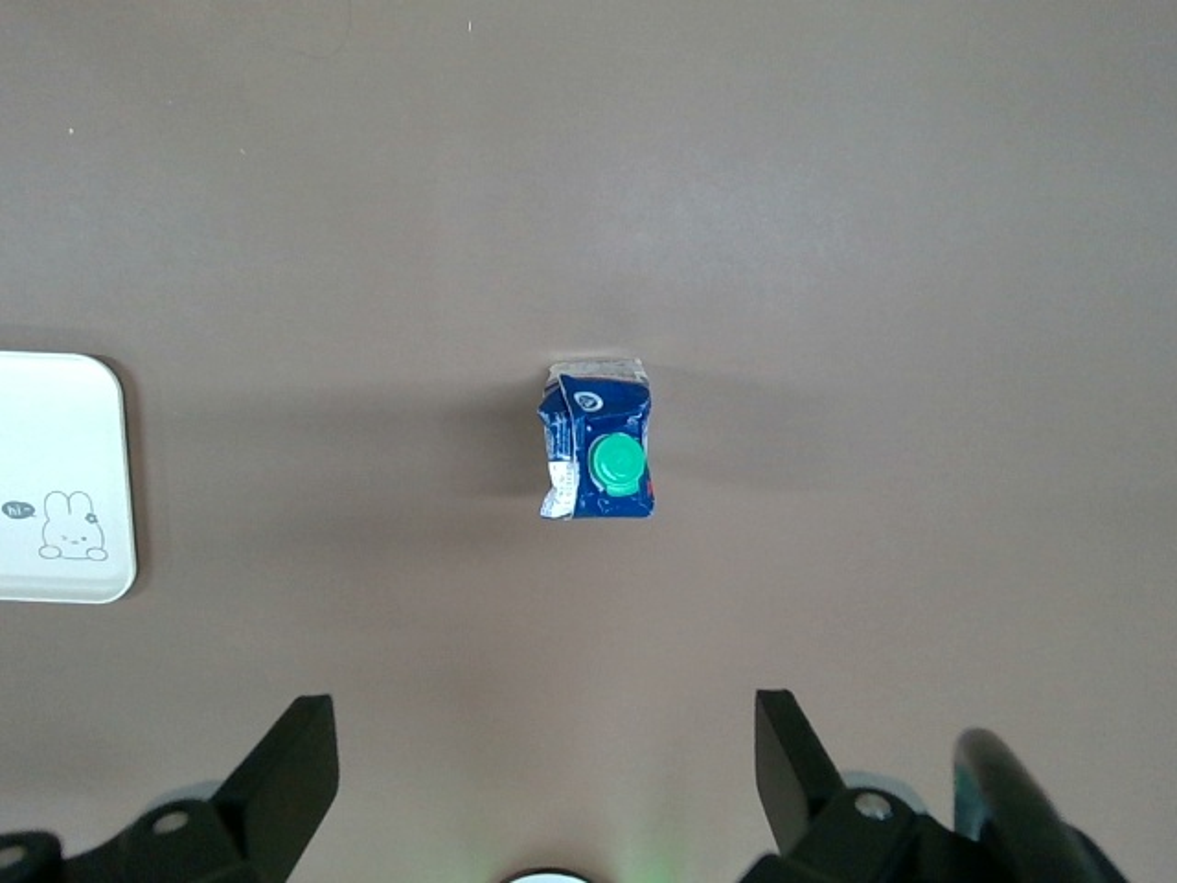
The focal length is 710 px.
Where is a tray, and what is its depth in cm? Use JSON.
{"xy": [56, 481], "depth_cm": 60.8}
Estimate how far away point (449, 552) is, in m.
0.625
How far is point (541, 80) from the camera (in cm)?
54.8
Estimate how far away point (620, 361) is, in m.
0.588
